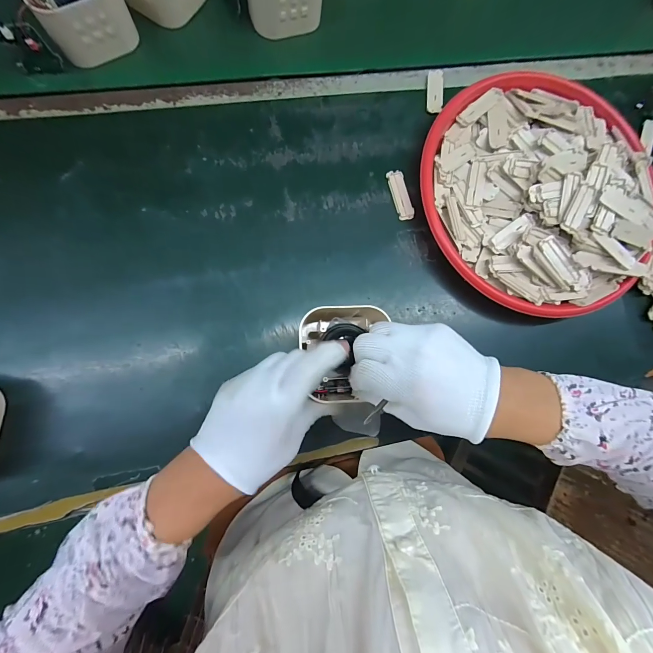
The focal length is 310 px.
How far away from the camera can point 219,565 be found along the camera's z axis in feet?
1.14

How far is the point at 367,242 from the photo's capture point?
1.192 feet

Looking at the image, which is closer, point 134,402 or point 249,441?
point 249,441

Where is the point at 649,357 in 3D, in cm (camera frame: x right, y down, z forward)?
(39.5, 3.8, 38.3)

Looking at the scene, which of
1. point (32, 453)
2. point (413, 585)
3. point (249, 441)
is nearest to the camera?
point (413, 585)

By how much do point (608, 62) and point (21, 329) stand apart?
79.8 centimetres

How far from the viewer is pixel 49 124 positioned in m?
0.34

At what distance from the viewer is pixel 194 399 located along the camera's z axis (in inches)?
12.58

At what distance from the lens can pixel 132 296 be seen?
12.79 inches

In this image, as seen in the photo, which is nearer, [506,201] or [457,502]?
[457,502]

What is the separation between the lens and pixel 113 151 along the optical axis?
1.120ft

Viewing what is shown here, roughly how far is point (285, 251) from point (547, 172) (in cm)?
30.2

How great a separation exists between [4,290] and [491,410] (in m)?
0.45

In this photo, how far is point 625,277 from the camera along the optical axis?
1.152ft

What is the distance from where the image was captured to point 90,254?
32.3 cm

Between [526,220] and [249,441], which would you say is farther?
[526,220]

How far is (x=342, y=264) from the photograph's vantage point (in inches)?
14.08

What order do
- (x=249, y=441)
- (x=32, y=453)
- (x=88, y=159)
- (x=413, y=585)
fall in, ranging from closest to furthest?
(x=413, y=585) < (x=249, y=441) < (x=32, y=453) < (x=88, y=159)

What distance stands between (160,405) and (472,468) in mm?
947

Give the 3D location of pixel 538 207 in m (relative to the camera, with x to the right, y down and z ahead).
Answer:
(0.238, -0.133, 0.351)

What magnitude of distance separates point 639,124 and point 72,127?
711 millimetres

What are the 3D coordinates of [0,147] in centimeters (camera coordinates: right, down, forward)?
(-34.2, -18.8, 32.8)

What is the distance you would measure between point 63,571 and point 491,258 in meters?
0.48
